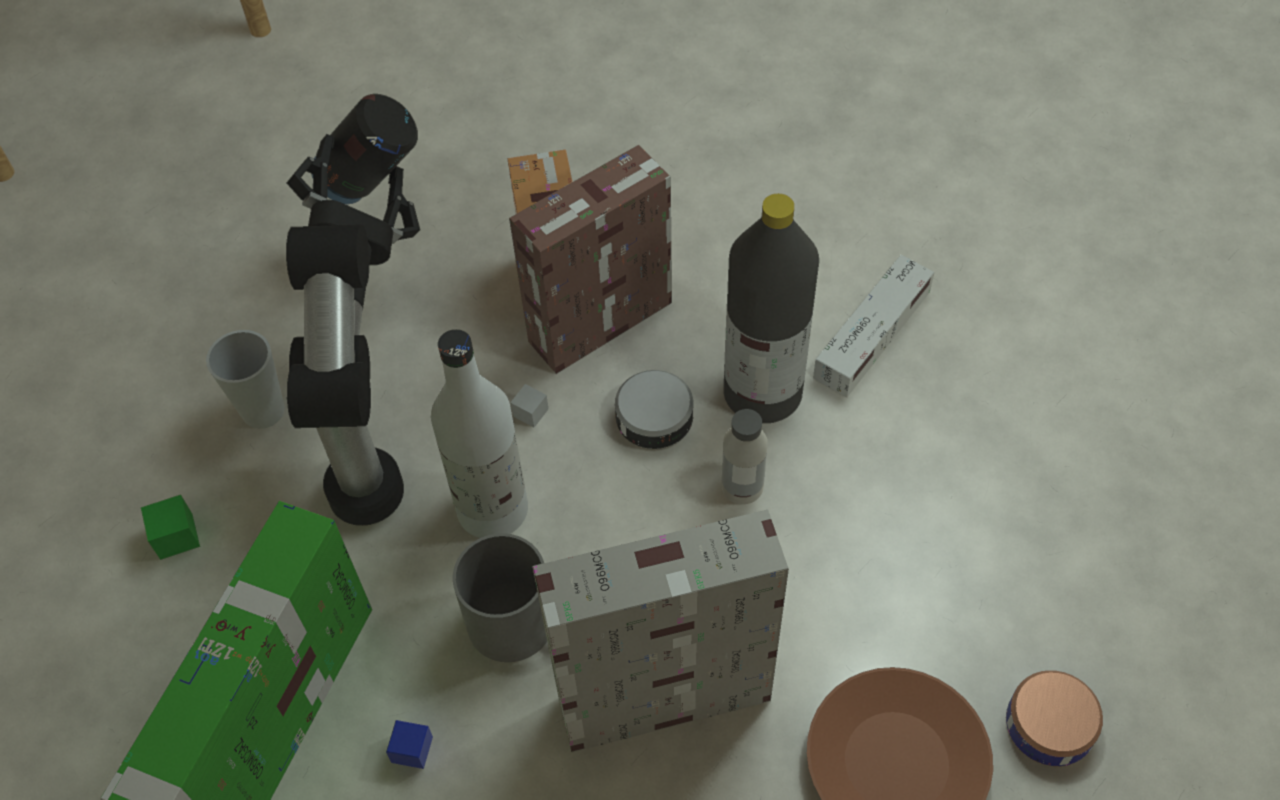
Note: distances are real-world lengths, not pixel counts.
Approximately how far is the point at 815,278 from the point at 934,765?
0.476 metres

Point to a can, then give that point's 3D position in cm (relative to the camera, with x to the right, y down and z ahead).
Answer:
[654,409], at (1.6, 1.0, 154.7)

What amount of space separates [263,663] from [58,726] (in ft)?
0.981

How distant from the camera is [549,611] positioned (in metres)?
1.145

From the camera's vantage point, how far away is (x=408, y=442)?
5.164ft

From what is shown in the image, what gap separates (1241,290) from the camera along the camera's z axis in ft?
5.436

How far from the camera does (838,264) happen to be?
66.62 inches

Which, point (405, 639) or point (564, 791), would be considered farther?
point (405, 639)

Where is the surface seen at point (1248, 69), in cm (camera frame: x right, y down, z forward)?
(77.8, -42.2, 184.7)

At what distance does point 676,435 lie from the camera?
5.073 ft

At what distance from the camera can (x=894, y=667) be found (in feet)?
4.567

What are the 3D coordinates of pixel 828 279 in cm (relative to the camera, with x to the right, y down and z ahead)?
(21.9, -14.0, 168.1)

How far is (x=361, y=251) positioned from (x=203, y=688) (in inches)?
16.95

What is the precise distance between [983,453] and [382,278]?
716mm

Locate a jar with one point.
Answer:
(368, 147)

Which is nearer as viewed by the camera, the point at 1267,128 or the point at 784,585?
the point at 784,585

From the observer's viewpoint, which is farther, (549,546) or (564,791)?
(549,546)

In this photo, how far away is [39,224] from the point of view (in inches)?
69.18

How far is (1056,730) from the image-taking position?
134.3cm
